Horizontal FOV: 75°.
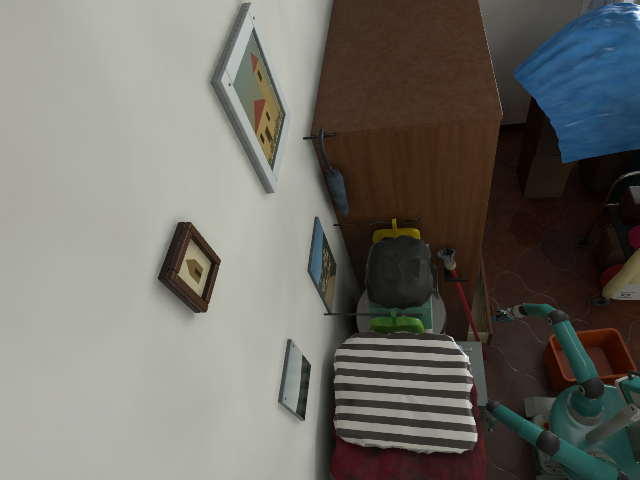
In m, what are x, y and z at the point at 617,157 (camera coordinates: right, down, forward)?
(2.095, -0.581, 2.918)

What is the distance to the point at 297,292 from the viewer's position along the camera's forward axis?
1.164m

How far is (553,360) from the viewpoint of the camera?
8.017 ft

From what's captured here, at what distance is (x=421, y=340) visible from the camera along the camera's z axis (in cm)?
133.9

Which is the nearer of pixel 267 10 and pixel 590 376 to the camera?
pixel 267 10

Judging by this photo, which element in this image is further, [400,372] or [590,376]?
[590,376]

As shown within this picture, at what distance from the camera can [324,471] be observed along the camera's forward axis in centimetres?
136.5

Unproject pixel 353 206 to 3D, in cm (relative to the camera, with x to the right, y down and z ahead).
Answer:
(12.9, -12.9, 159.6)

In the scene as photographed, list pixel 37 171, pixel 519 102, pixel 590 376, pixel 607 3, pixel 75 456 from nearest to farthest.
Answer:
1. pixel 37 171
2. pixel 75 456
3. pixel 590 376
4. pixel 607 3
5. pixel 519 102

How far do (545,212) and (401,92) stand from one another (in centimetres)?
240.6

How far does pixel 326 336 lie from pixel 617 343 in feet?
6.354

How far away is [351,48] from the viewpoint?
1.550 meters

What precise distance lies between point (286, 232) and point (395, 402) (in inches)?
24.39

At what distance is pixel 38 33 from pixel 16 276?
23.4cm

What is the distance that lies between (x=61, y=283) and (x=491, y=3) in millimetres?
3352

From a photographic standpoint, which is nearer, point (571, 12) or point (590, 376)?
point (590, 376)

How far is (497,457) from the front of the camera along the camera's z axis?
7.819 feet

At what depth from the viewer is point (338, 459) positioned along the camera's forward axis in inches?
48.77

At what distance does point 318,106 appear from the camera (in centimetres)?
139.6

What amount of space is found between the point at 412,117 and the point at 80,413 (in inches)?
44.46

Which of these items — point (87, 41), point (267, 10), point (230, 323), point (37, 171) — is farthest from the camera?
point (267, 10)

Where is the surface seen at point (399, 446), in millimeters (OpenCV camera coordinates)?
(227, 590, 1183)

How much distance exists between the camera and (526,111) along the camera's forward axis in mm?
3599
